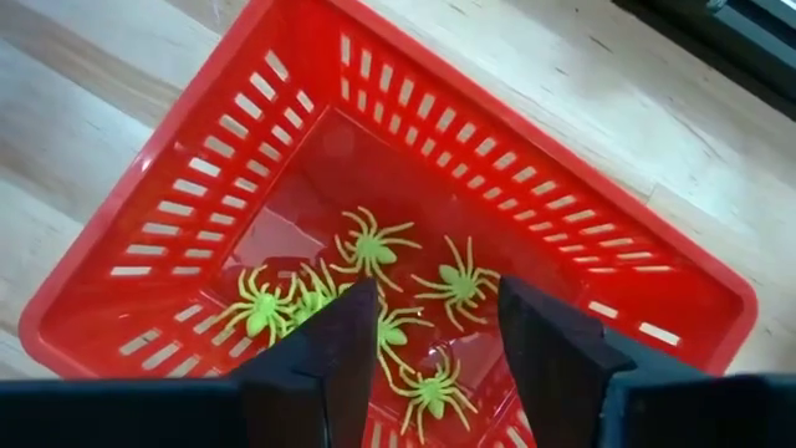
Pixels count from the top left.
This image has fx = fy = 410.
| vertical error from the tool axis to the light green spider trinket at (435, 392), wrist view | 0.058 m down. |
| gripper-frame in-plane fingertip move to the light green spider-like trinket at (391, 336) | 0.016 m to the left, 0.037 m down. |
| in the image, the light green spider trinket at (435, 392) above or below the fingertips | Below. |
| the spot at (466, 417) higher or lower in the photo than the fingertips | Lower. |
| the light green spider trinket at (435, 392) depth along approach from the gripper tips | 0.025 m. |
